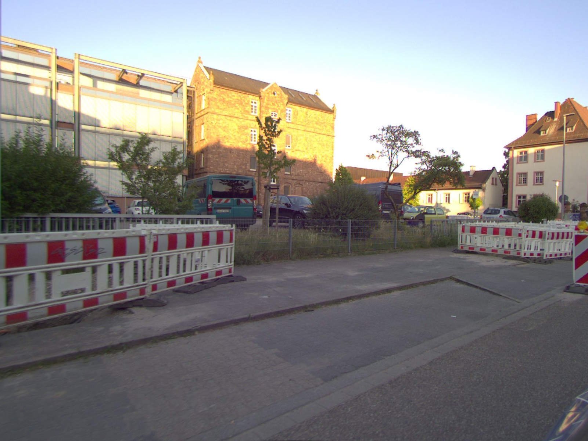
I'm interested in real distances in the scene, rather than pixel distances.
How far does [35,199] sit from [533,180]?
62769 mm

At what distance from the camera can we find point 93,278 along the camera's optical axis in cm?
607

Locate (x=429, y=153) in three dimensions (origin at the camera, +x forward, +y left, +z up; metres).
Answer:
(18.17, -6.80, 3.24)

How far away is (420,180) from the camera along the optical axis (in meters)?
17.0

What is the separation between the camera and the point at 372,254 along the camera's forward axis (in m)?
11.9

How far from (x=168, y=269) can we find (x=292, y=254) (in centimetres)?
420

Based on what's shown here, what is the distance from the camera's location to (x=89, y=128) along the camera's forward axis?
40.2 meters

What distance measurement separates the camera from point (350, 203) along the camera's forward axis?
1357 cm

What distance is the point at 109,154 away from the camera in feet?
33.2

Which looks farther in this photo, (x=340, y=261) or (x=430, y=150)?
(x=430, y=150)

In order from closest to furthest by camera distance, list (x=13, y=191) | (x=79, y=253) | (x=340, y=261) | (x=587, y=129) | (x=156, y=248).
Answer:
(x=79, y=253)
(x=156, y=248)
(x=13, y=191)
(x=340, y=261)
(x=587, y=129)

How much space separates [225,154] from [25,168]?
43210mm

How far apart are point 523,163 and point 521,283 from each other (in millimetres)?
57318

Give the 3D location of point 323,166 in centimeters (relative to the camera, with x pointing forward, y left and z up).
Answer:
(6004, -484, 855)

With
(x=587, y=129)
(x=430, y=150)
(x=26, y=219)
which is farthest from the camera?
(x=587, y=129)

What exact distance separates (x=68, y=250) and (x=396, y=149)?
14.4 meters

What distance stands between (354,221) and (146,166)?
743 centimetres

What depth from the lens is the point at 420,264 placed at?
1005 cm

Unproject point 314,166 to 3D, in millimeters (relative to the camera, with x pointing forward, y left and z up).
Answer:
(58950, -3325, 8411)

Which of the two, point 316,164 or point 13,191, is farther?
point 316,164

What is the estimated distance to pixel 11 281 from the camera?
6.37m

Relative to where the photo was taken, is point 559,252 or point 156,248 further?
point 559,252

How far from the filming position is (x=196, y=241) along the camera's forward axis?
20.6 ft
